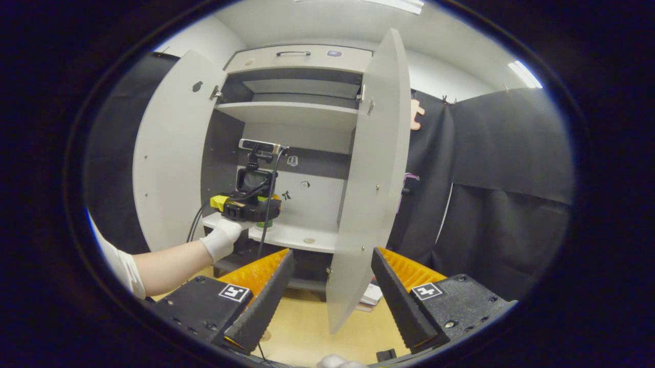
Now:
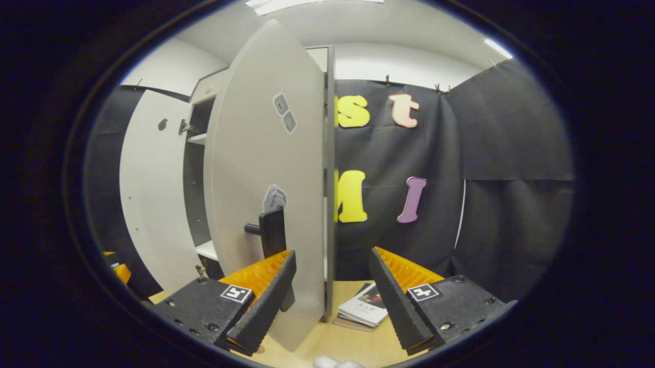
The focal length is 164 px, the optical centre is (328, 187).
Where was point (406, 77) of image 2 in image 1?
[418, 84]
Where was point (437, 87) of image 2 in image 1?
[444, 98]
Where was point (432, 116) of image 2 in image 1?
[434, 123]
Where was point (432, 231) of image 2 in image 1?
[417, 224]
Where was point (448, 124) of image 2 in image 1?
[446, 133]
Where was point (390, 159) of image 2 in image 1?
hidden
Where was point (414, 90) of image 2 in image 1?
[423, 97]
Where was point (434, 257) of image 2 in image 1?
[417, 250]
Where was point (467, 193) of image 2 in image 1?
[453, 195]
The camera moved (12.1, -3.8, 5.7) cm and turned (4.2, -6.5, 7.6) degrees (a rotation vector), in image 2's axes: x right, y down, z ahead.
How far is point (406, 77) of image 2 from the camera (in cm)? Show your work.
Match in image 1: (418, 84)
Lens distortion: too large to triangulate
Estimated depth ≈ 81.0 cm
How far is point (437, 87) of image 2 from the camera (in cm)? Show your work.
Match in image 1: (444, 98)
Lens distortion: too large to triangulate
Estimated depth ≈ 76.7 cm
